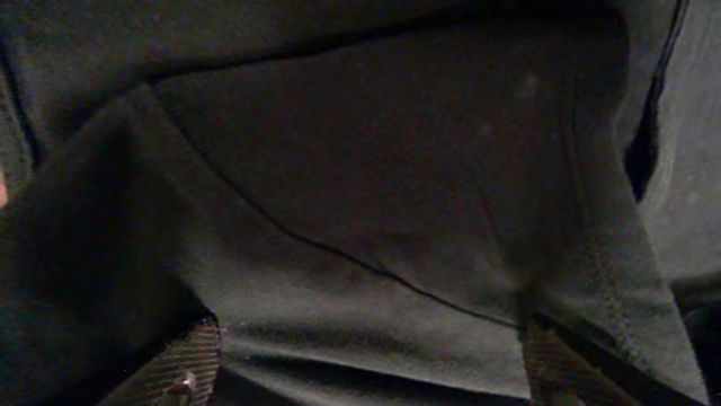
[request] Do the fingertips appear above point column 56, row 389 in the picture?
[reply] Yes.
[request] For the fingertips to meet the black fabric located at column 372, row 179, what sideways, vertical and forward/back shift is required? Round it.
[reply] 0.00 m to the right, 0.04 m up, 0.01 m forward.
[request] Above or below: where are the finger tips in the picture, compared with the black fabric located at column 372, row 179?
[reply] Below.
